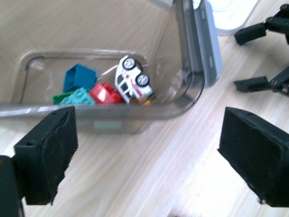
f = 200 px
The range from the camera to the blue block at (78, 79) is 24.1 centimetres.
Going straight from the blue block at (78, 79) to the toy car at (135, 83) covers 7.2 centimetres.
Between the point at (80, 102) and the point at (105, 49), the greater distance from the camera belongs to the point at (105, 49).
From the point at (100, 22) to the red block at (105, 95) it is 10.9 centimetres.
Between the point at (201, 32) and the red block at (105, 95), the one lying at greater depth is the red block at (105, 95).
